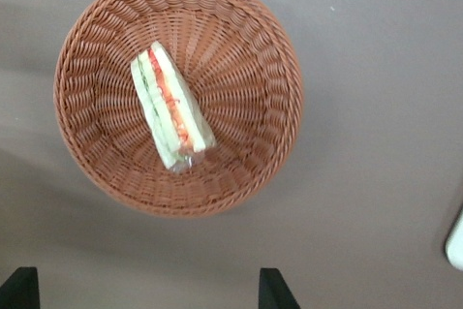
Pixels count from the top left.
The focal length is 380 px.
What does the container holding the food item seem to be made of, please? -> Woven wicker or a similar material
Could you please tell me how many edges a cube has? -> Twelve edges
by how far is the reddish-brown woven basket at (255,61) above or below the gripper axis in the wrist cam image -> 11.3 cm up.
is it lined up with the sandwich at (169,107) within 4 cm or not
Answer yes or no. -> no
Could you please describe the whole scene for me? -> A round, reddish-brown woven basket sits on a plain grey surface, with a wrapped sandwich, or something that looks like one, lying inside it. Two dark gripper tips show along the bottom edge, and part of a white object is visible at the right edge.
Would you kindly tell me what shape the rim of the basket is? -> The rim of the basket is round.
